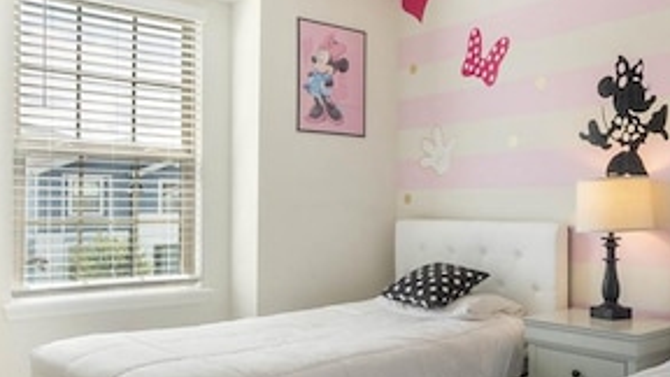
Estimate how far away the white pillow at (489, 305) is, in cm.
317.2
